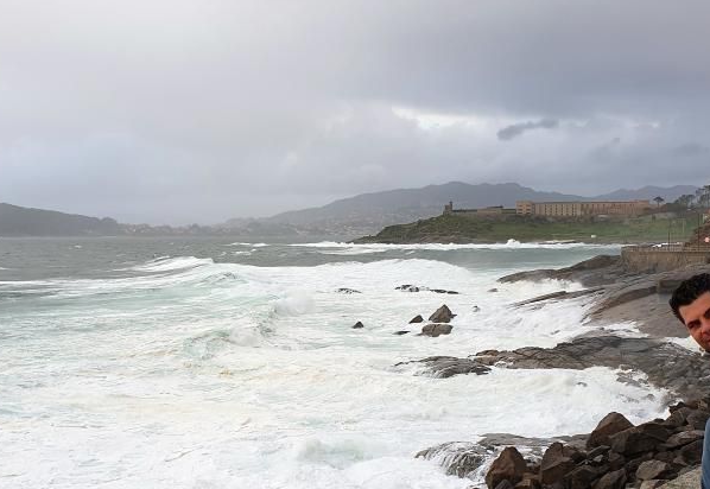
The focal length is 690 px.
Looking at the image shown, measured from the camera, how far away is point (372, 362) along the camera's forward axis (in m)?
15.2

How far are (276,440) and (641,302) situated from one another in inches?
507

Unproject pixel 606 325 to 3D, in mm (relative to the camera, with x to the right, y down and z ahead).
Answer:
(6211, 2051, 17546)

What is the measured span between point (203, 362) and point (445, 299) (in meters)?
15.5

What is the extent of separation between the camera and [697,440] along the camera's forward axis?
21.0ft

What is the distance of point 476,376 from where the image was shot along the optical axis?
12.9 metres

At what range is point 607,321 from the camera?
18.1 m

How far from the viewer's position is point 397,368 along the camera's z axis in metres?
14.3

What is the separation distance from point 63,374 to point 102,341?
4347mm

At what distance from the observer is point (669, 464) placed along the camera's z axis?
5919 millimetres

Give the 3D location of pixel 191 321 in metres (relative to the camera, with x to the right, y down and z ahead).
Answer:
(-5.31, 2.50, 21.96)

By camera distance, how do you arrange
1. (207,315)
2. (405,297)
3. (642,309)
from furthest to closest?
(405,297) > (207,315) > (642,309)

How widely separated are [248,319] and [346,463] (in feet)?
42.4

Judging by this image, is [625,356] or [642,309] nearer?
[625,356]

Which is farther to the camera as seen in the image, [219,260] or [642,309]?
[219,260]

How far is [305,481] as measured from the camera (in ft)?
25.6

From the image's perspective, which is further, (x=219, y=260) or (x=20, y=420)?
(x=219, y=260)

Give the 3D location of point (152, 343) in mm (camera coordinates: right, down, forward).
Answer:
(-5258, 2580, 17481)

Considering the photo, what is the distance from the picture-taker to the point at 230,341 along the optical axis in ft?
58.0

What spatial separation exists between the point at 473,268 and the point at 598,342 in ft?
122

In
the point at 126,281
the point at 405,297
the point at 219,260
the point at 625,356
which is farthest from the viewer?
the point at 219,260

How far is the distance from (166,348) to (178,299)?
13.6 m

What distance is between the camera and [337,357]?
16.0 meters
